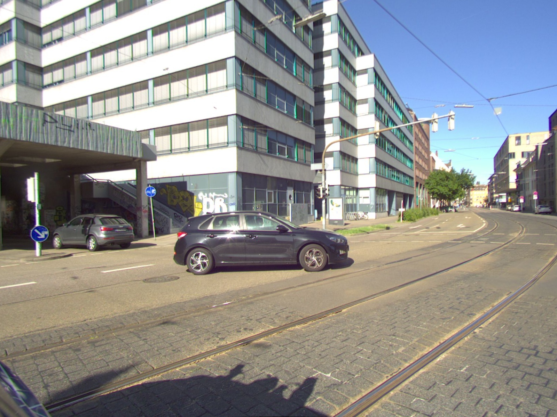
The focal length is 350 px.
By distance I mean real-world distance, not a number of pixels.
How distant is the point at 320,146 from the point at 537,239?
26914 mm

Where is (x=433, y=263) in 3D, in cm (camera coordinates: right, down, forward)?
(391, 136, 873)

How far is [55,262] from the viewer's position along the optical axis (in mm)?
12910

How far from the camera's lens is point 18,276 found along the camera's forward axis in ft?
31.0

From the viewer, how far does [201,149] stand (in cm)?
2458

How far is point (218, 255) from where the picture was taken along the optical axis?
799 centimetres

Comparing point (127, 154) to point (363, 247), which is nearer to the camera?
point (363, 247)

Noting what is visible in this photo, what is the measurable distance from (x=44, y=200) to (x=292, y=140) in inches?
878

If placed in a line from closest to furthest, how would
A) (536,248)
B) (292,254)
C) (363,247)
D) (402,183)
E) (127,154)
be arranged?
(292,254) → (536,248) → (363,247) → (127,154) → (402,183)

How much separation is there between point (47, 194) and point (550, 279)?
35.2m

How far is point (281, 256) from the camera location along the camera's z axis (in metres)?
7.92

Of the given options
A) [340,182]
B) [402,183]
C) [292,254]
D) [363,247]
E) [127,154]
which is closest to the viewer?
[292,254]

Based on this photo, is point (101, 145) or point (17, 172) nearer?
point (101, 145)

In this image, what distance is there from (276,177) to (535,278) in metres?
21.9

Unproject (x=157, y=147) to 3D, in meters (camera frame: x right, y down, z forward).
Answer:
(-9.22, -4.57, 26.61)

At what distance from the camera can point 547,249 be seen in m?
11.4

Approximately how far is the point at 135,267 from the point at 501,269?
32.0ft

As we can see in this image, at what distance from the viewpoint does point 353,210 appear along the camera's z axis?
44.2 meters

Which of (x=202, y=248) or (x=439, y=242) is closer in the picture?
(x=202, y=248)

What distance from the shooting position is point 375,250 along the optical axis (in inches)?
491

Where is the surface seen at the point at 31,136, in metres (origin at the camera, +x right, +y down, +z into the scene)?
(-10.59, -3.00, 15.00)

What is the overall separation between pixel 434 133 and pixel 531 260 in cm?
931

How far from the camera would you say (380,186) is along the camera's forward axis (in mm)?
46955
